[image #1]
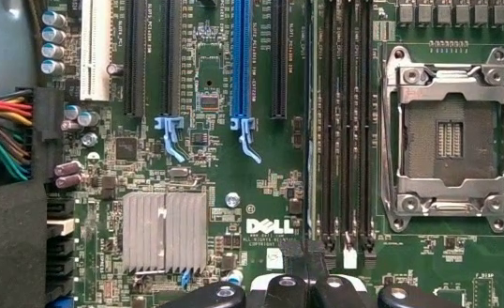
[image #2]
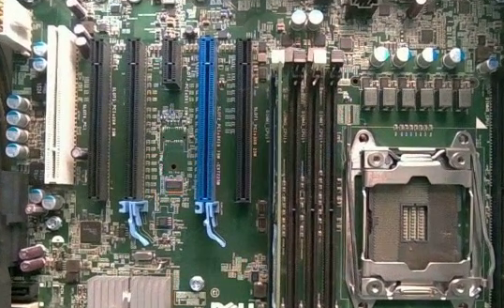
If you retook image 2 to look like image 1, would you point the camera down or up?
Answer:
Down.
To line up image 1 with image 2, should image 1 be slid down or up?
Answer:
Down.
